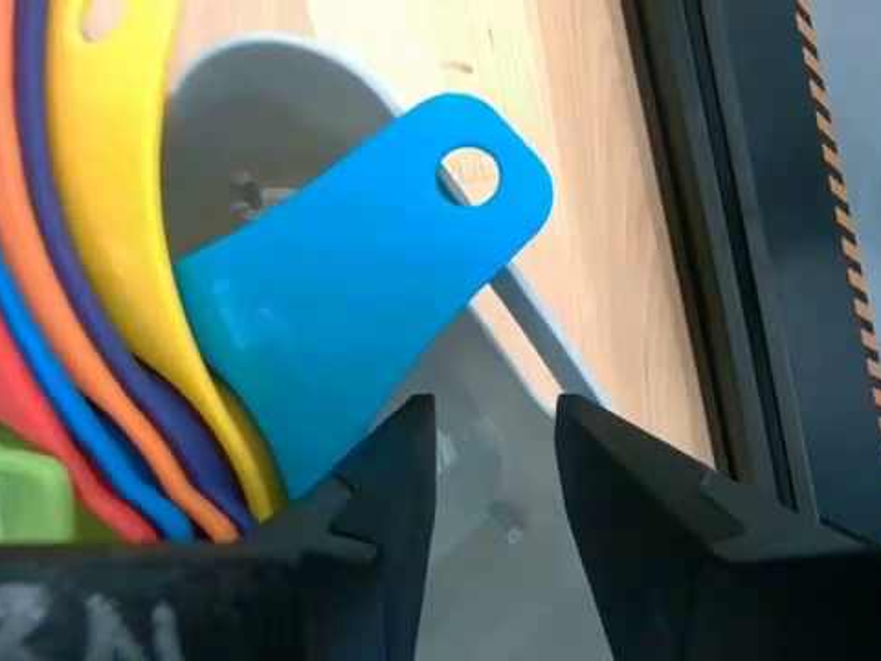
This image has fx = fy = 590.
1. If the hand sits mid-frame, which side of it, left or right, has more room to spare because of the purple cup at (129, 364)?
right
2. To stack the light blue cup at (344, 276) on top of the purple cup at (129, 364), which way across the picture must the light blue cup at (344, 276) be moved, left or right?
left
